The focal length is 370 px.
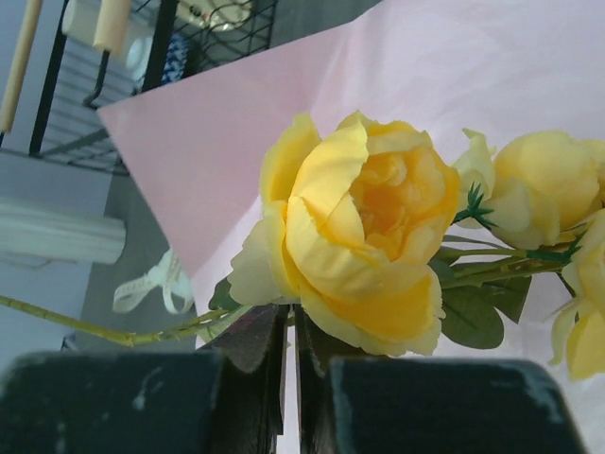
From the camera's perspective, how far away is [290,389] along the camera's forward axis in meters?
0.10

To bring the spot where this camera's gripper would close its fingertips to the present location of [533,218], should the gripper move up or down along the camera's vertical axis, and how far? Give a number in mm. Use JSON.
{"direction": "up", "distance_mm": 24}

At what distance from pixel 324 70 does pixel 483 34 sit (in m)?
0.15

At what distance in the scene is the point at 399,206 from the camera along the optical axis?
0.345ft

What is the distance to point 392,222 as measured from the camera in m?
0.10

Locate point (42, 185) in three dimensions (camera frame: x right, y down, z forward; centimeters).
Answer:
(-49.5, -8.4, 69.7)

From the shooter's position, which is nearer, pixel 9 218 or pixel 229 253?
pixel 229 253

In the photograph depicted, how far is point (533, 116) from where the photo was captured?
0.799ft

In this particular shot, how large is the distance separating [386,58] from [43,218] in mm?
540

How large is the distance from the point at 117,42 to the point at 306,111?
0.600ft

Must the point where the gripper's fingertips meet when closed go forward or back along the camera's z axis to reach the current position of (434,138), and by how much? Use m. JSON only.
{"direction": "forward", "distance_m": 0.140}

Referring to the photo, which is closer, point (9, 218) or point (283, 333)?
point (283, 333)

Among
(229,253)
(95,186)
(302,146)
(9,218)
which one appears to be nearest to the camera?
(302,146)

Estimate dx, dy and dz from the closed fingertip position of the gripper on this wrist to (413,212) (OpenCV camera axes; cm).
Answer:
(3.5, -2.5, -4.5)

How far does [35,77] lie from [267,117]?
0.49 meters

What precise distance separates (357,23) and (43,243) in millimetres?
541

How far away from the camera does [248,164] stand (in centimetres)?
38.4

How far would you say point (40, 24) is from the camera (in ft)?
1.98

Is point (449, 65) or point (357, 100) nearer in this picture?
point (449, 65)

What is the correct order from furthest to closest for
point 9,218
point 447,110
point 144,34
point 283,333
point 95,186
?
point 95,186, point 144,34, point 9,218, point 447,110, point 283,333

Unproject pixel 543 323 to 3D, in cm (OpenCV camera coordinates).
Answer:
(14.4, 5.6, 21.9)

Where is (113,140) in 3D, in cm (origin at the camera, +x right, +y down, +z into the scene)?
(-16.0, -7.6, 31.3)

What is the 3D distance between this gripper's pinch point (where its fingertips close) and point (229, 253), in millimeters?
284

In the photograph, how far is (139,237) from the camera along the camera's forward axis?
612 mm

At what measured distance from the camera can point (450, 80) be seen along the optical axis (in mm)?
289

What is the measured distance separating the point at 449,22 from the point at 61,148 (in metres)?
0.46

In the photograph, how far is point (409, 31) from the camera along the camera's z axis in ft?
1.06
